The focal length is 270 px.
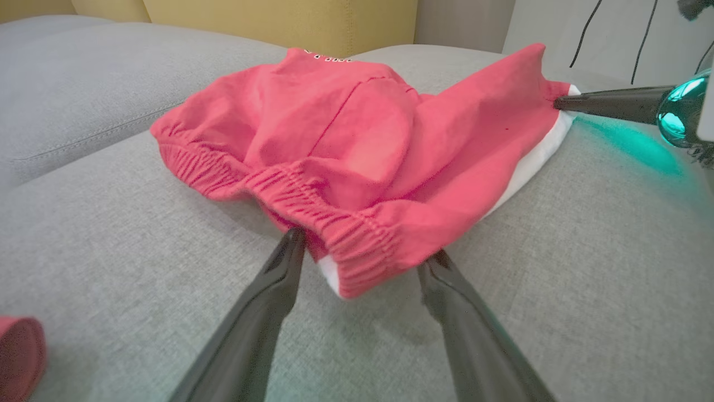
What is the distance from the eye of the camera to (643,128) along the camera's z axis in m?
0.235

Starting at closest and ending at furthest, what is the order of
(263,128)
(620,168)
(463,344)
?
(463,344), (263,128), (620,168)

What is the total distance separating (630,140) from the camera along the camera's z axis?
213mm

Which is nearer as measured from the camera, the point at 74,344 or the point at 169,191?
the point at 74,344

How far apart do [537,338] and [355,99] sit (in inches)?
5.49

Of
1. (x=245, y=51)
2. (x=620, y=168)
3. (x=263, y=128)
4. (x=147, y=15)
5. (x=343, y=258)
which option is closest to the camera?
(x=343, y=258)

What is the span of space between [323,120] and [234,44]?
59.9 centimetres

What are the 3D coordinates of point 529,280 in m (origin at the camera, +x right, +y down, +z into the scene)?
(0.076, 0.030, 0.119)

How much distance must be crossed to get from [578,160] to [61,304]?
0.304 meters

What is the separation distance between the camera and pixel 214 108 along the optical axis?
169mm

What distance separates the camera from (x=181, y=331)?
0.329 feet

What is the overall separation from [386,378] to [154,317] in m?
0.091

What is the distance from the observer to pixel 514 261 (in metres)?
0.126

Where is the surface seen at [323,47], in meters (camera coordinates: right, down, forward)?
(-0.079, -0.388, 0.632)

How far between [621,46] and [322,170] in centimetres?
103.3

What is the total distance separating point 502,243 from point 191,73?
1.748 feet

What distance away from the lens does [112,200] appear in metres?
0.159

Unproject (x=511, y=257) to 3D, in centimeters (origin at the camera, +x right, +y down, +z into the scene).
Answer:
(7.3, 2.1, 12.7)

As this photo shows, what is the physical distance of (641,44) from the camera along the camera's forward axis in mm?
663

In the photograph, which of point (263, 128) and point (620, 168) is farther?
point (620, 168)

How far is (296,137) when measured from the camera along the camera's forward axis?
0.141 meters

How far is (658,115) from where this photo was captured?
0.609 ft

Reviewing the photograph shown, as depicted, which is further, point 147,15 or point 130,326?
point 147,15
